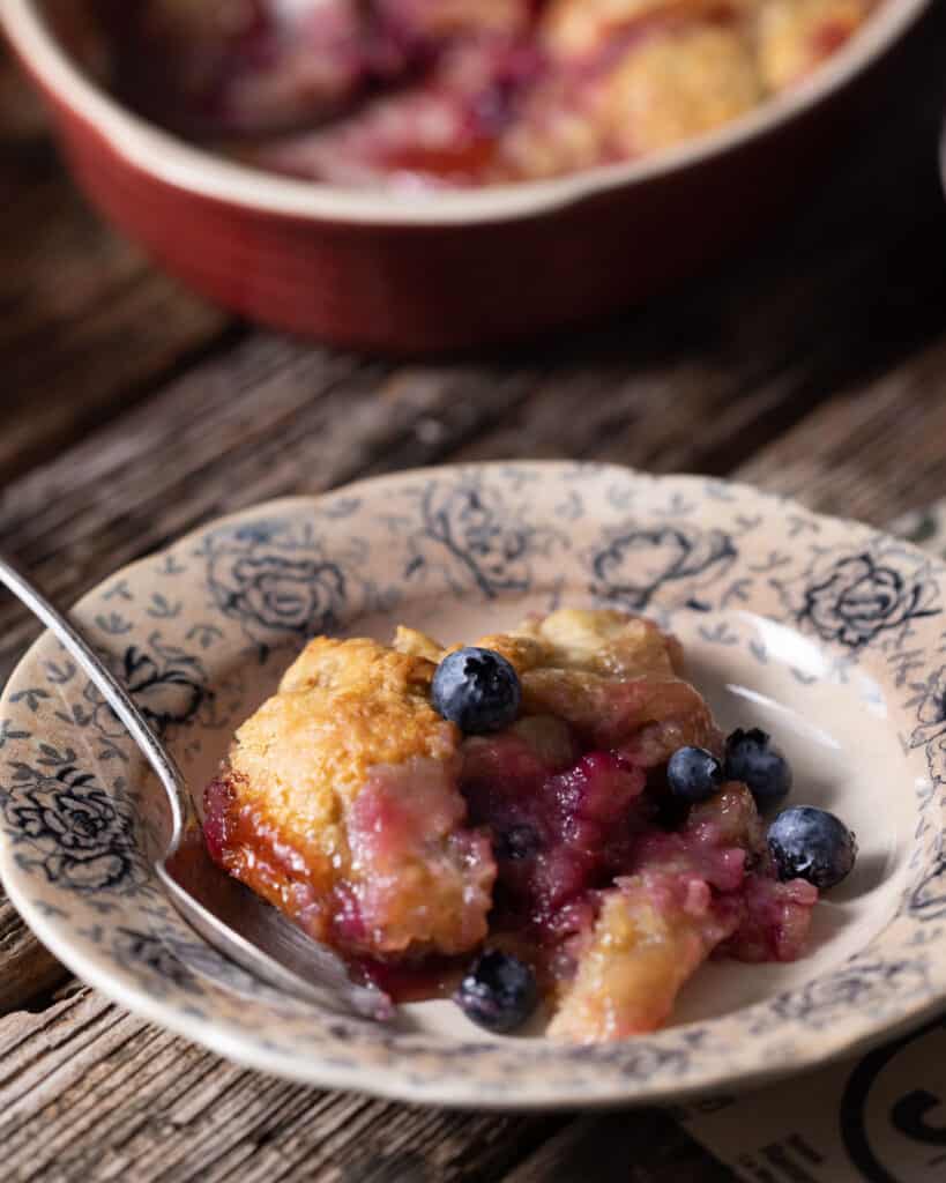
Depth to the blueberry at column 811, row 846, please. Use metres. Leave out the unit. 0.428
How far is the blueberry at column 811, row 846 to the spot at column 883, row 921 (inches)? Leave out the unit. 0.7
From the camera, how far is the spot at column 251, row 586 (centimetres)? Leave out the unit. 49.0
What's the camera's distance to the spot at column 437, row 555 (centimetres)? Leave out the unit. 49.8
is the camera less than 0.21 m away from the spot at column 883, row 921 nope
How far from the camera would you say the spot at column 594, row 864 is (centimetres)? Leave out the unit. 42.3
